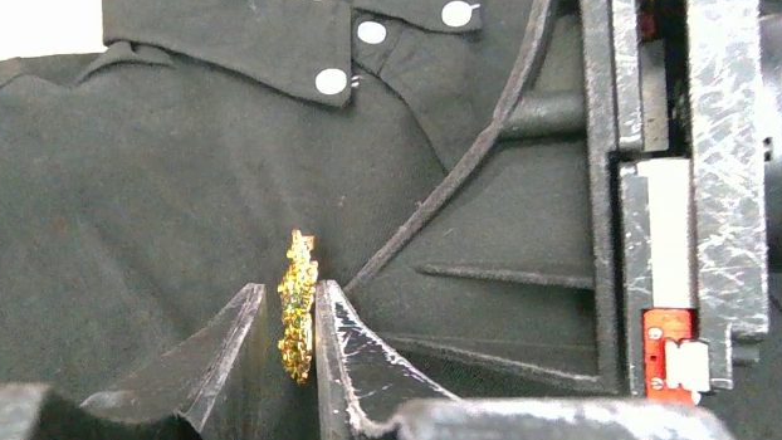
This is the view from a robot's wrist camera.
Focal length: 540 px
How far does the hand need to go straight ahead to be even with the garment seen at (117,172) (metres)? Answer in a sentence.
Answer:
For the fingertips to be even with the garment seen at (117,172), the arm must advance 0.047 metres.
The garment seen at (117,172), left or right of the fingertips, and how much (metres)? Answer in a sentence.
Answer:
The sideways correction needed to align the end effector with the garment seen at (117,172) is 0.060 metres left.
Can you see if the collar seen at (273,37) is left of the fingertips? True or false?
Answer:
True.
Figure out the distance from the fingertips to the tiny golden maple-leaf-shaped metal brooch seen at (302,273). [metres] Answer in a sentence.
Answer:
Right now, the tiny golden maple-leaf-shaped metal brooch seen at (302,273) is 0.012 metres from the gripper tips.
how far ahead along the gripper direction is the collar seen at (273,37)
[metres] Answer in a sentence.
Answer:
The along-axis distance from the fingertips to the collar seen at (273,37) works out to 0.113 metres.
